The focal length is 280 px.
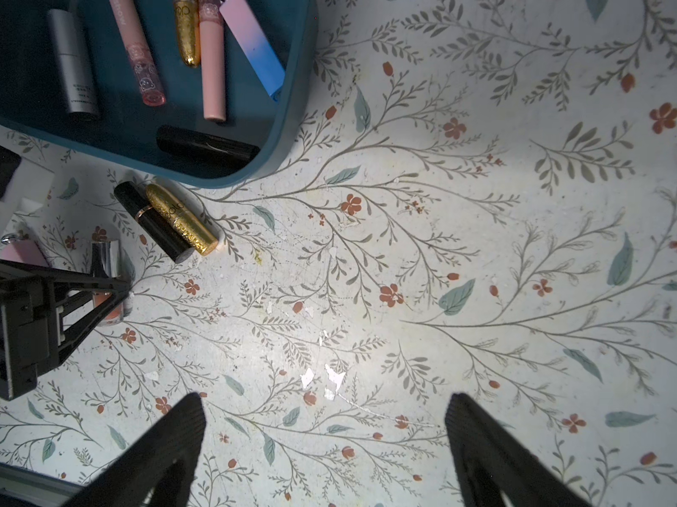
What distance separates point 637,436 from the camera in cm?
22.2

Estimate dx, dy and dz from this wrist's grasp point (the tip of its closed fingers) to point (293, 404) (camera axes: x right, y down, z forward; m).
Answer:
(-0.039, 0.080, 0.166)

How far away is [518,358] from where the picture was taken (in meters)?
0.227

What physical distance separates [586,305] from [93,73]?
0.436 meters

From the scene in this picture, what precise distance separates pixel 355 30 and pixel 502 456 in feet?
0.809

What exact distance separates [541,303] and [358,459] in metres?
0.197

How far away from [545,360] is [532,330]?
0.079 ft

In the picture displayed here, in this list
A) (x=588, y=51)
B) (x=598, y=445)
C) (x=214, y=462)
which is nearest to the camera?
(x=588, y=51)

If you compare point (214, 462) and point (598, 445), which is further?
point (214, 462)

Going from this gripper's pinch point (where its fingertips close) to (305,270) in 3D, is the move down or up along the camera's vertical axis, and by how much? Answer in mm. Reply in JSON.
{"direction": "up", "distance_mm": 36}

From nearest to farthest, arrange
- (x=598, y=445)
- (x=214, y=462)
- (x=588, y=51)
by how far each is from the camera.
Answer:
(x=588, y=51) → (x=598, y=445) → (x=214, y=462)

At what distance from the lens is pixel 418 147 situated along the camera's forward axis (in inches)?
8.50

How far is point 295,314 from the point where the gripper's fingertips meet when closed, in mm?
157

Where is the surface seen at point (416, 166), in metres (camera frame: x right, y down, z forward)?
(0.059, -0.062, 0.218)

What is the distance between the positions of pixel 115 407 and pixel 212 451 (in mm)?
114

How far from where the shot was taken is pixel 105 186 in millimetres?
258

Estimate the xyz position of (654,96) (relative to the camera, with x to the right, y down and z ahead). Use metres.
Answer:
(0.206, -0.095, 0.191)

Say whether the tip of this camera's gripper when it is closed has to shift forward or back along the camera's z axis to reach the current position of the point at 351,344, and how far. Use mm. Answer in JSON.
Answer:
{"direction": "forward", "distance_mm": 149}

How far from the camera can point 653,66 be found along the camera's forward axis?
0.618ft

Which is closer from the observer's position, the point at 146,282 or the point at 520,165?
the point at 520,165

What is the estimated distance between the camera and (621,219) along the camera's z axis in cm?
20.4

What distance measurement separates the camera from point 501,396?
0.233m

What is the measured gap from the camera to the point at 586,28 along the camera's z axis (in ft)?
0.625

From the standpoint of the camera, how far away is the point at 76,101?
221 millimetres

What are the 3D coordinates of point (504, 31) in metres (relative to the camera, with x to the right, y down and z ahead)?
(0.114, -0.143, 0.197)

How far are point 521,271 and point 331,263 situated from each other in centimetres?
14.4

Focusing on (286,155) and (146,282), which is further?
(146,282)
